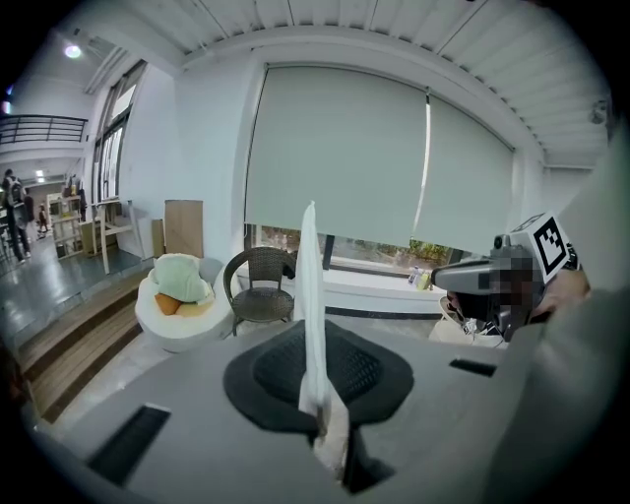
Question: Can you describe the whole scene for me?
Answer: This is a wide fisheye view of a bright room with white walls, a large window with pale blinds mostly lowered, and a few seats near the window. A grey surface with a black piece and an upright pale, thin object fills the foreground, and a dark device with a black and white square marker is on the right. On the left, wooden steps lead up to a raised area where people can be seen in the distance.

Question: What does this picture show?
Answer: It shows a fisheye view of a white-walled indoor space with a large shaded window, some seating, wooden steps, and grey and black equipment in the foreground.

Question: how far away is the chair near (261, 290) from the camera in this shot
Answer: ~112.9 cm

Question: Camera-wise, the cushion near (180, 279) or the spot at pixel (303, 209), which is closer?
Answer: The cushion near (180, 279)

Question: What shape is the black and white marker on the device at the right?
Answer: Square

